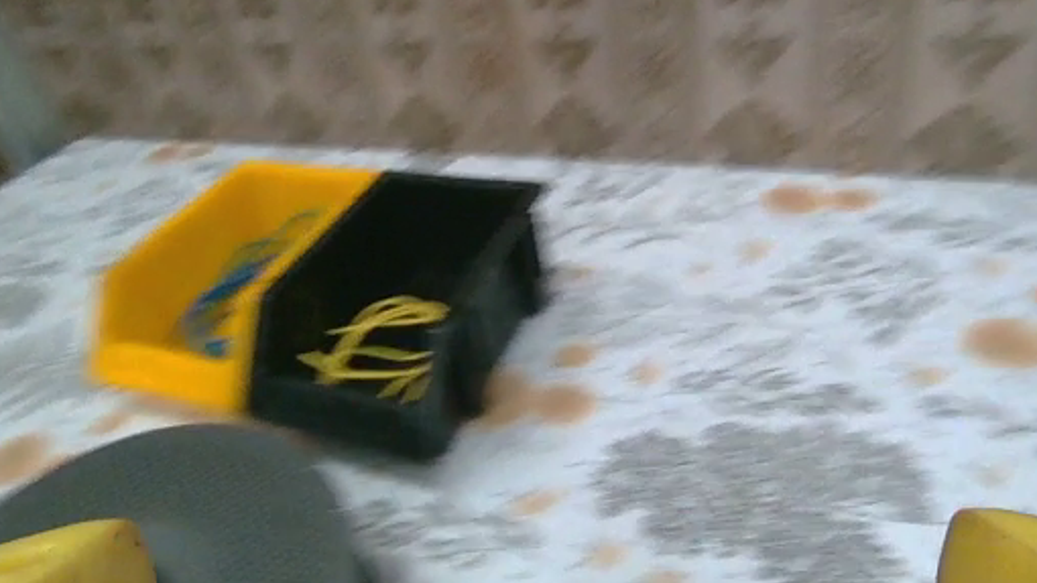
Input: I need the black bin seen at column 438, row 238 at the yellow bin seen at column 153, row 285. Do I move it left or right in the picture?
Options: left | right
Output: left
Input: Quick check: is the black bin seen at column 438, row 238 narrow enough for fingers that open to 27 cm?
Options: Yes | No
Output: Yes
